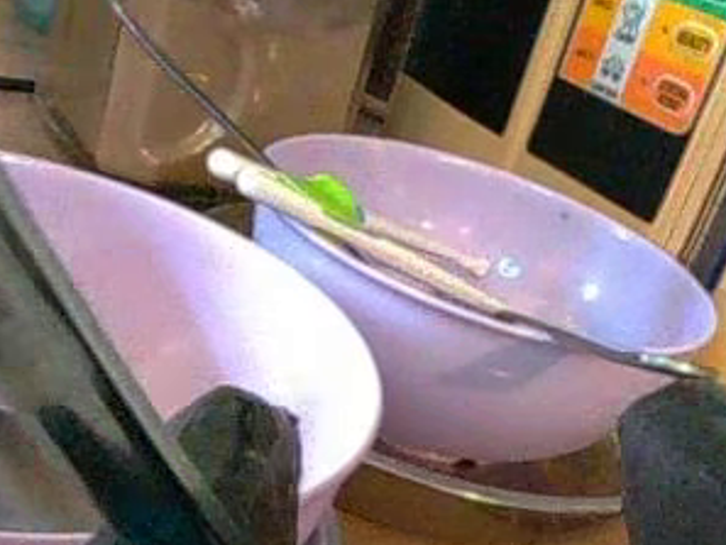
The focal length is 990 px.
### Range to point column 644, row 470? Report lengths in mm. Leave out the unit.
90

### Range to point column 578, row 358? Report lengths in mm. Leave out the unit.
241

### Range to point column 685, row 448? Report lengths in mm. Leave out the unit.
82

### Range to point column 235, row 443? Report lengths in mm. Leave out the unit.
86

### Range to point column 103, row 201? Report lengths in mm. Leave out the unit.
239

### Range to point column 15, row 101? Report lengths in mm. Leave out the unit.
490

